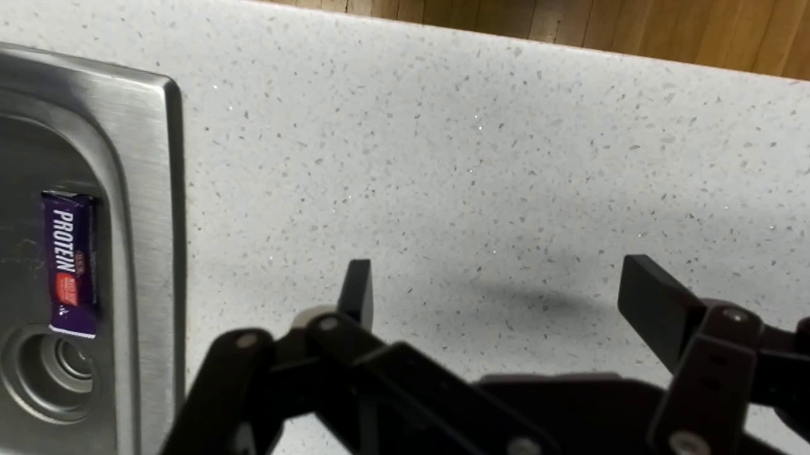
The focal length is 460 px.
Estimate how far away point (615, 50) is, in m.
0.984
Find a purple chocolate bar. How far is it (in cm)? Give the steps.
Pixel: (66, 206)
Endpoints: (47, 265), (94, 263)
Apparent size = √((94 - 47)² + (265 - 263)²) = 47 px
Actual size ≈ 2.8 cm
Depth = focal length × actual size / apparent size = 460 × 2.8 / 47 = 27.4 cm
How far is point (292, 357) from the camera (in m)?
0.111
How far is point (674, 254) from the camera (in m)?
0.231
